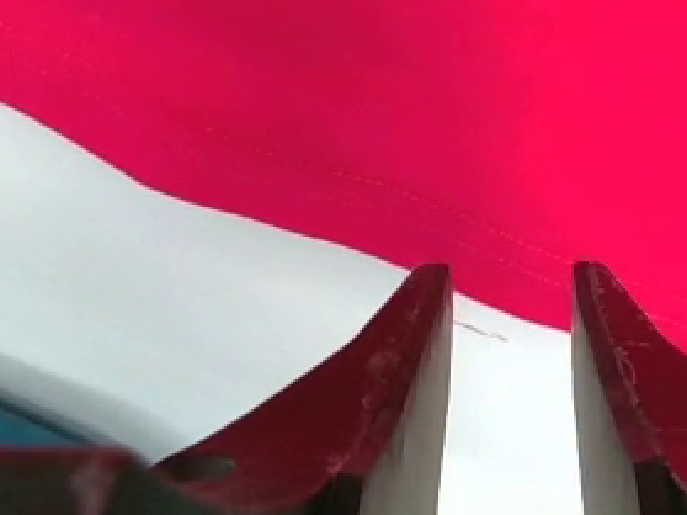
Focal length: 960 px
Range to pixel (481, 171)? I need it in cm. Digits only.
19.7

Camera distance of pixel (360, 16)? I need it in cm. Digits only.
18.2

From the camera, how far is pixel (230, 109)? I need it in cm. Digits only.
21.0

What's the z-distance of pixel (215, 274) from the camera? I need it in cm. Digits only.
25.2

